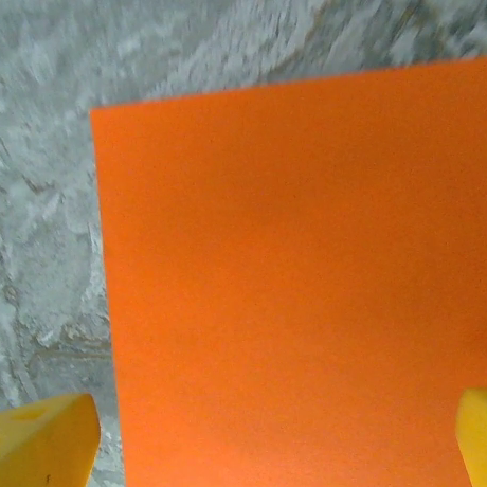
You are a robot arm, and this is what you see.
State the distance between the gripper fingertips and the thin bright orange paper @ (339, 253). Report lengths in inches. 1.9
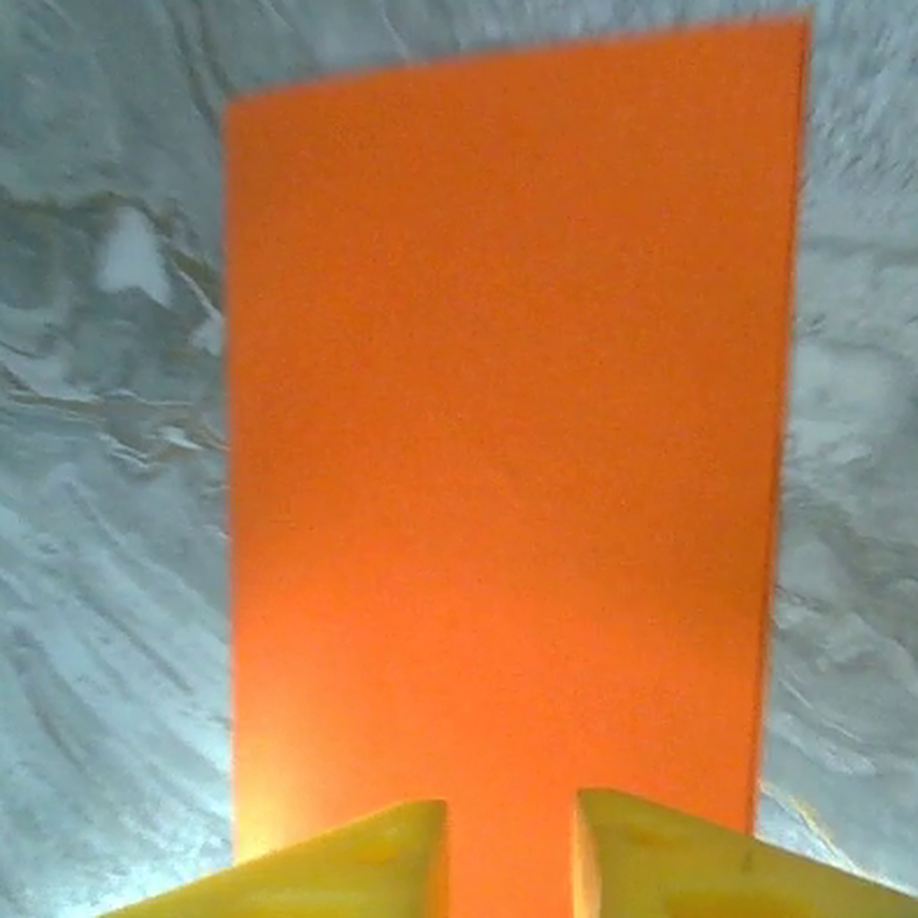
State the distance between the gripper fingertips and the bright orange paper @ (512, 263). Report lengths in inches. 3.2
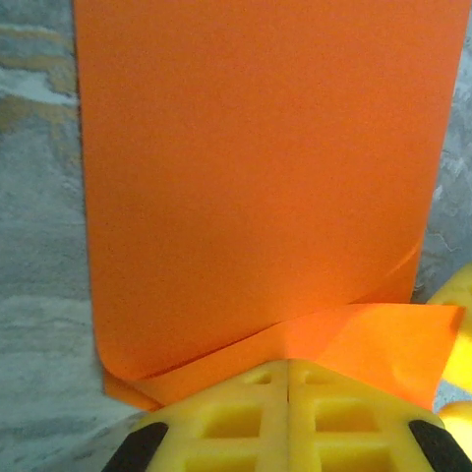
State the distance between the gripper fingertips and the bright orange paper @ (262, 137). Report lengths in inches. 2.3
